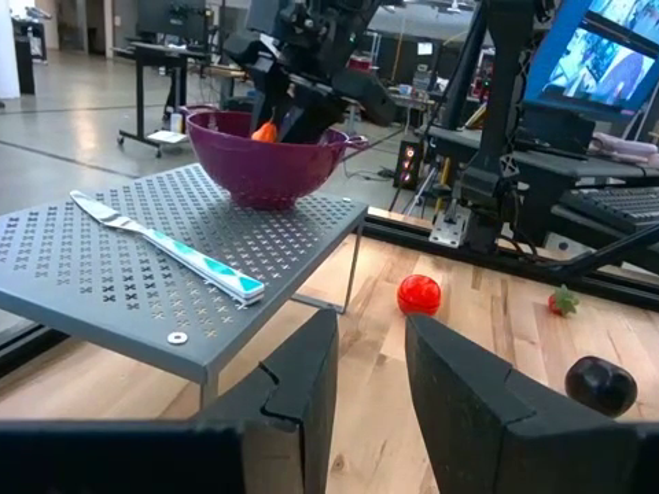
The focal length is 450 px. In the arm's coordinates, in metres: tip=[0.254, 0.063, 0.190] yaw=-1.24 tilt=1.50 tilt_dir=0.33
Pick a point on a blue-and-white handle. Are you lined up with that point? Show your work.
Blue-and-white handle: pixel (170, 250)
Going straight down, the gripper lands: below the image
Offset right in the image ≈ -0.114 m
Offset up in the image ≈ 0.189 m
Image right, in the arm's axes = (cos(yaw), sin(yaw)) = (cos(-1.24), sin(-1.24)) = (0.325, -0.946)
Image up, in the arm's axes = (-sin(yaw), cos(yaw)) = (0.946, 0.325)
Move = offset right · image right + offset up · image up = -0.114 · (0.325, -0.946) + 0.189 · (0.946, 0.325) = (0.142, 0.169) m
New position = tip + move = (0.254, 0.063) + (0.142, 0.169) = (0.396, 0.232) m
Length of the move = √(0.142² + 0.169²) = 0.221 m
Lined up (within 0.02 m)? 0.221 ≥ 0.02, so no
